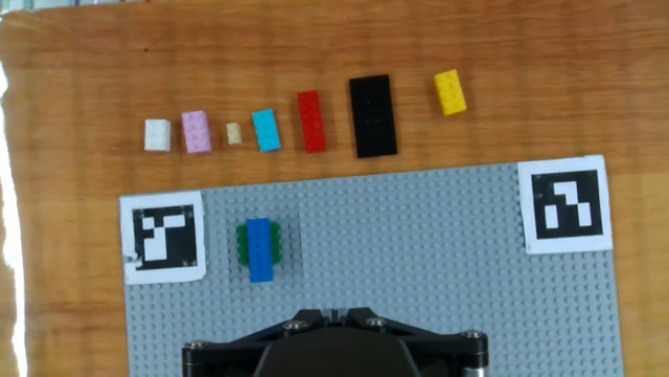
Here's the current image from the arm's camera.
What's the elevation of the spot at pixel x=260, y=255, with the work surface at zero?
22 millimetres
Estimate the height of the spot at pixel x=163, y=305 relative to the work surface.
0 millimetres
